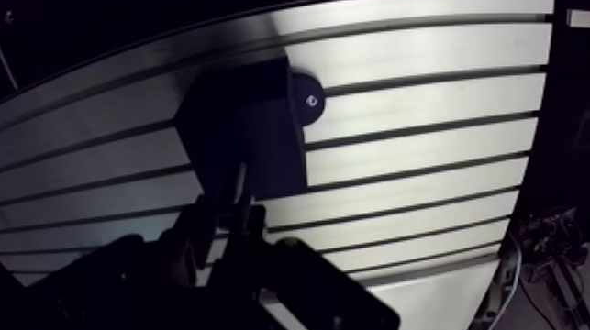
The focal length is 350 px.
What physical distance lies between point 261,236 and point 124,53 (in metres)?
0.199

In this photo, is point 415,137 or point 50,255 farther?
point 50,255

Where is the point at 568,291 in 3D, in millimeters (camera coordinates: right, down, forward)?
(1647, 742, 1534)

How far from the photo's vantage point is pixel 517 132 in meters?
0.303

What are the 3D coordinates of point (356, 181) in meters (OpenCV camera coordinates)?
(0.060, 0.016, 0.343)

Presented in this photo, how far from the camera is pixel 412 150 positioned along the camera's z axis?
0.316 m

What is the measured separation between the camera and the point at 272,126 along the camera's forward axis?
21.7 centimetres

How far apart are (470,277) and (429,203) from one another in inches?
6.91

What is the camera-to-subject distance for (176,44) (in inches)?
9.76

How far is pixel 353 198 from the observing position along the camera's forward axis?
0.351m

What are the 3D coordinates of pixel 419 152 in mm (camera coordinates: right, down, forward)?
(118, -12, 317)

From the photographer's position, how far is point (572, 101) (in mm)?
1334

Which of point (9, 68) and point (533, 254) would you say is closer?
point (9, 68)

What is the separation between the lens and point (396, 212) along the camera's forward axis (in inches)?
14.50

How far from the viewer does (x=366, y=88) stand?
0.281m

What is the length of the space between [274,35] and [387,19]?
0.087m

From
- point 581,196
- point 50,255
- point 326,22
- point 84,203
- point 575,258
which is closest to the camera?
point 326,22

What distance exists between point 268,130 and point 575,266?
2.347 metres

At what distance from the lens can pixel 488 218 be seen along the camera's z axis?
0.380 meters

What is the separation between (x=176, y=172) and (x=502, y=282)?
0.475 metres

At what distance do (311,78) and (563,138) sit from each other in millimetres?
1861

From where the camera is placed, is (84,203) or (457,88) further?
(84,203)

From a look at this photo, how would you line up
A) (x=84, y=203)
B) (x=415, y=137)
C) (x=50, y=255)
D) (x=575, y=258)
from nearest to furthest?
(x=415, y=137)
(x=84, y=203)
(x=50, y=255)
(x=575, y=258)
